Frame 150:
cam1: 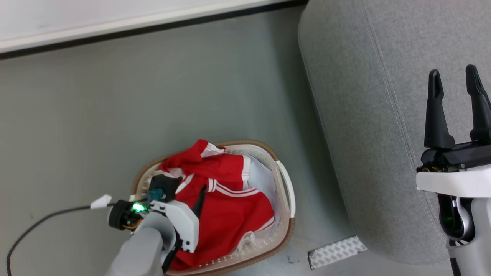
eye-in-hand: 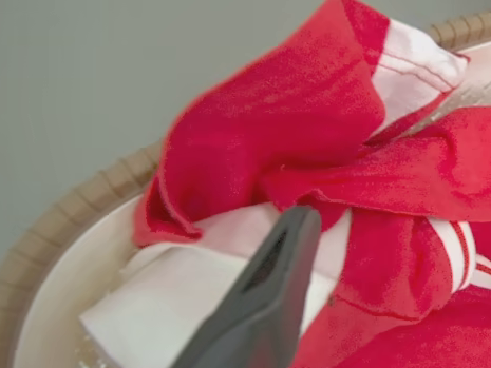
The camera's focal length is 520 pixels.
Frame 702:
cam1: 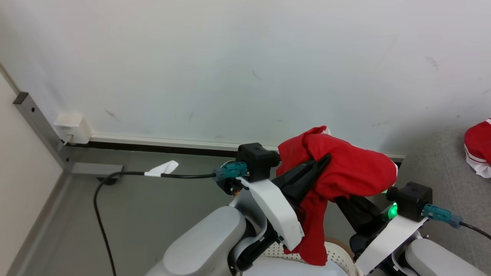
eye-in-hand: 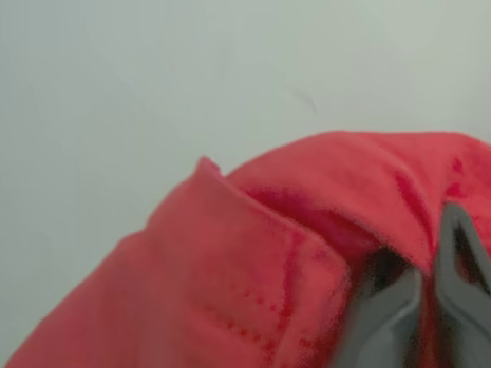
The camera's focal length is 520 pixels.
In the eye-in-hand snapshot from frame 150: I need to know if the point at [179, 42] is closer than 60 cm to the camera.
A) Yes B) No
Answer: A)
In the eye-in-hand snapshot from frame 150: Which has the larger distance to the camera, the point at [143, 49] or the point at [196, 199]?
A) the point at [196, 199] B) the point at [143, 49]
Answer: B)
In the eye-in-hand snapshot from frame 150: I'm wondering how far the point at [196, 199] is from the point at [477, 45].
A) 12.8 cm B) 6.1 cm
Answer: A)
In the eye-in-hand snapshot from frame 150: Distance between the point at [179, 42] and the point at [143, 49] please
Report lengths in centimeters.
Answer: 2.1 cm.
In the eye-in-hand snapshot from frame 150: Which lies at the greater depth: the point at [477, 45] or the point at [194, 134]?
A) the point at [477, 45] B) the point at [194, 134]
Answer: A)
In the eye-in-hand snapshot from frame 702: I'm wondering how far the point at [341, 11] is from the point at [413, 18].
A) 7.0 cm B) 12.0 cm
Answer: B)
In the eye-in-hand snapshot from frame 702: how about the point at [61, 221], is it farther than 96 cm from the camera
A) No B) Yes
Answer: A)
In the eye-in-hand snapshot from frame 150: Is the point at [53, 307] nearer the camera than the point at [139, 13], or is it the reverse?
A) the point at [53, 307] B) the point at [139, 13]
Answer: A)
